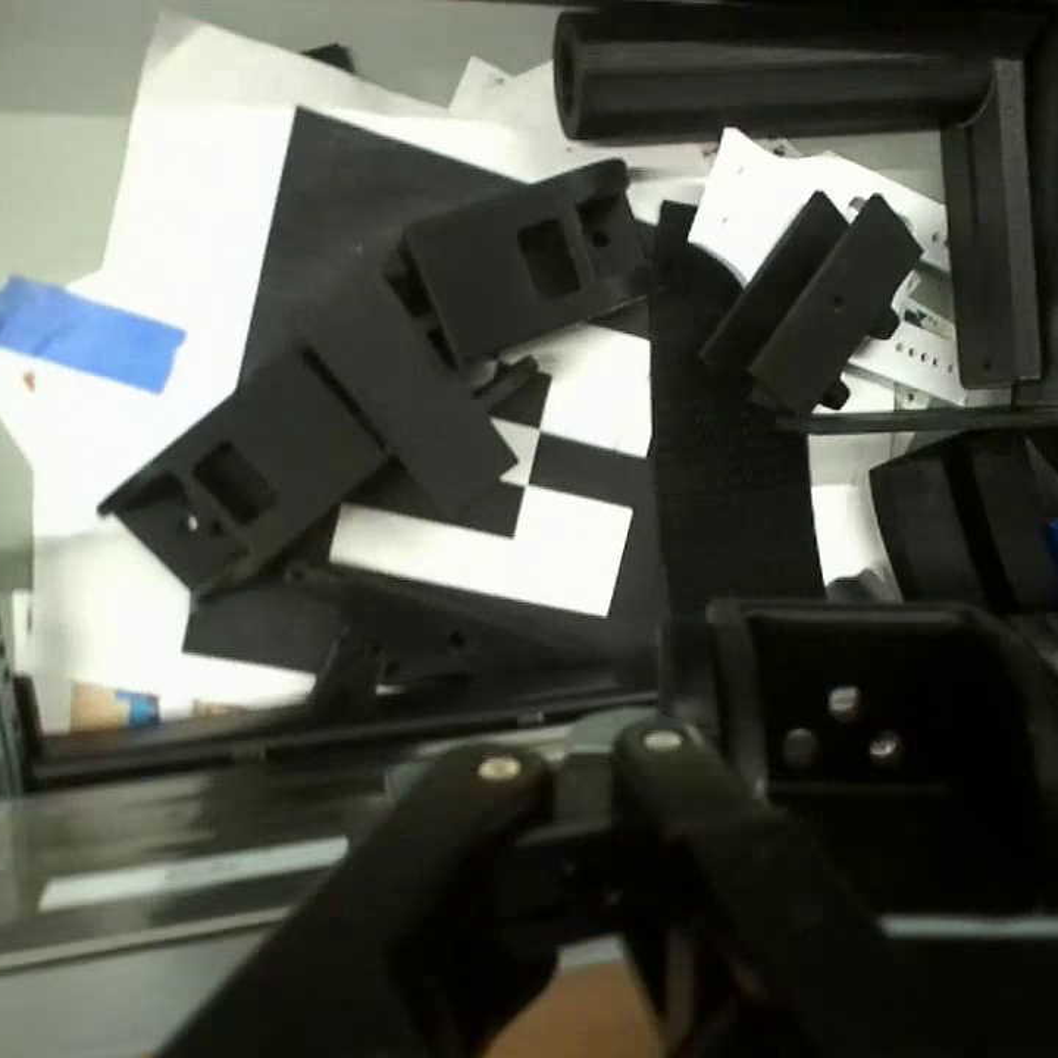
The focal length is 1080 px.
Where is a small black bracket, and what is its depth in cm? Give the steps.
Position in the image: (811, 303)
Opposite edges: (764, 261), (867, 335)
Size in the image = √((867 - 764)² + (335 - 261)²) = 127 px
Real size ≈ 4.7 cm
Depth = focal length · real size / size in the image = 1080 · 4.7 / 127 = 40.0 cm
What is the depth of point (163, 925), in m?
0.23
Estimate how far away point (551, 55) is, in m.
0.38
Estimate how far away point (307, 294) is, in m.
0.36
